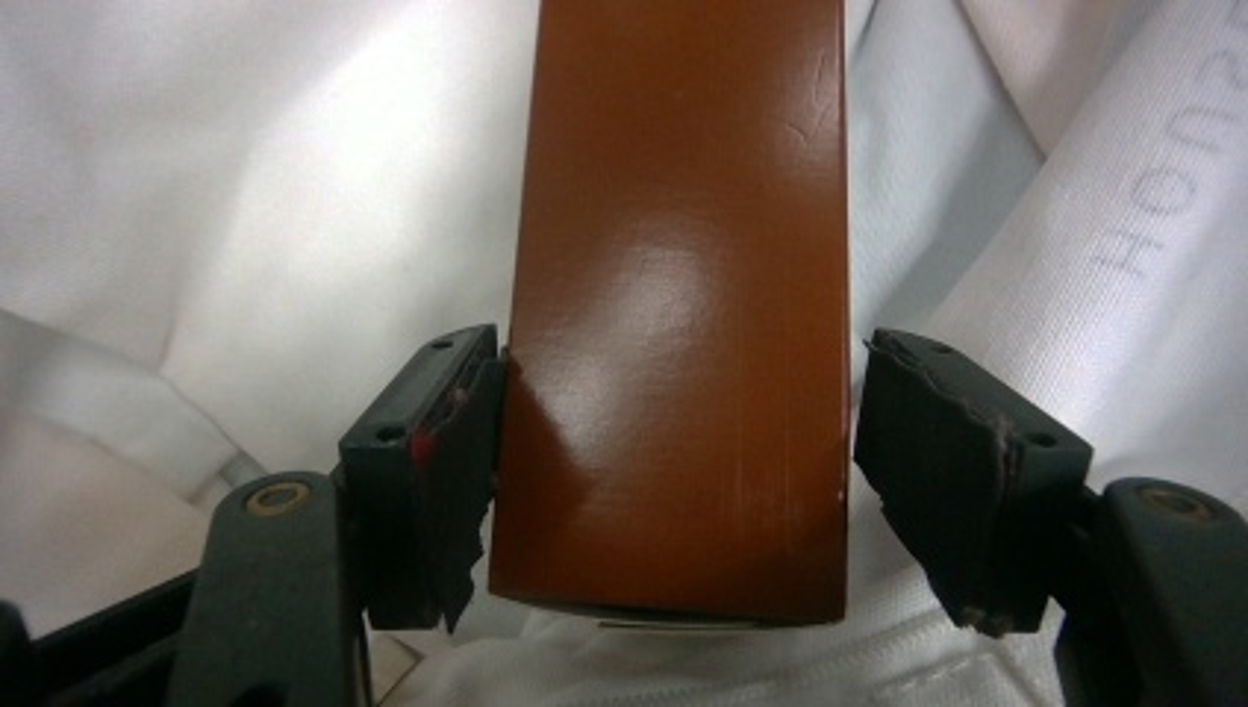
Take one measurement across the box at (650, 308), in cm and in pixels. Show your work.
Actual size ≈ 4.3 cm
Opposite edges: (512, 306), (848, 313)
Apparent size = sqrt((848 - 512)^2 + (313 - 306)^2) = 336 px
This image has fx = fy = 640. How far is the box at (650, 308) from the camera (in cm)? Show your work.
Distance from the camera = focal length * actual size / apparent size = 640 * 4.3 / 336 = 8.2 cm
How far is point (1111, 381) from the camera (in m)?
0.114
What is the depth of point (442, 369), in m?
0.082
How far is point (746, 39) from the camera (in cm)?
8.7
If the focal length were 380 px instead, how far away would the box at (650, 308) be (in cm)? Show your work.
Distance from the camera = focal length * actual size / apparent size = 380 * 4.3 / 336 = 4.9 cm
